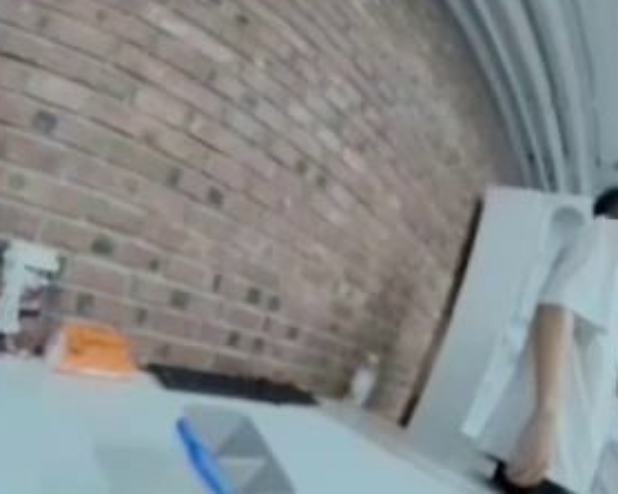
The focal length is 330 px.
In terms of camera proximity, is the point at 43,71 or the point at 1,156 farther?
the point at 43,71

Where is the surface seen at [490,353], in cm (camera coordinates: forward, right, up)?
(141.2, 82.0, -41.4)

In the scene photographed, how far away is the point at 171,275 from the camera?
648 millimetres

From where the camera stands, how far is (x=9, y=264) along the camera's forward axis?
378 mm

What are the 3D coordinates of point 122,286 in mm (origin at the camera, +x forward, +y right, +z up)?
(574, -349, -60)

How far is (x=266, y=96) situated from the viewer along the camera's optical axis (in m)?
0.802

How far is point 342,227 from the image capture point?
102.0 cm

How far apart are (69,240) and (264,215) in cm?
43.8

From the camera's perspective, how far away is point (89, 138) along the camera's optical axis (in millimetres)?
528

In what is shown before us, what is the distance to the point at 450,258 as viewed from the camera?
1608 millimetres

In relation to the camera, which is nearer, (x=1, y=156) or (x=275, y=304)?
(x=1, y=156)

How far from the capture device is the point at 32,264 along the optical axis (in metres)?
0.393

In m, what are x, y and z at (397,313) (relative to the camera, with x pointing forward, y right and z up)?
(1.312, 0.348, -0.244)

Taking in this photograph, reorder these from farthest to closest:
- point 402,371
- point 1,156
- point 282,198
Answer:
point 402,371, point 282,198, point 1,156

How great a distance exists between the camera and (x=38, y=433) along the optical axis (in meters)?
0.232

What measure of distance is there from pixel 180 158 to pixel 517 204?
1.579 m

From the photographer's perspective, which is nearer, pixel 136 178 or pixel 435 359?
pixel 136 178

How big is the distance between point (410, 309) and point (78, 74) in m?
1.314

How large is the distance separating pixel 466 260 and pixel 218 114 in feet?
4.836

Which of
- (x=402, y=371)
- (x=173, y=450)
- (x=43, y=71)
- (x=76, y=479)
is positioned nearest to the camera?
(x=76, y=479)

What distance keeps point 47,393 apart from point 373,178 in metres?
1.033

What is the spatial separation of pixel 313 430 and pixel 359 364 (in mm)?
585

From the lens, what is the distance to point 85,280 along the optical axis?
1.708 ft
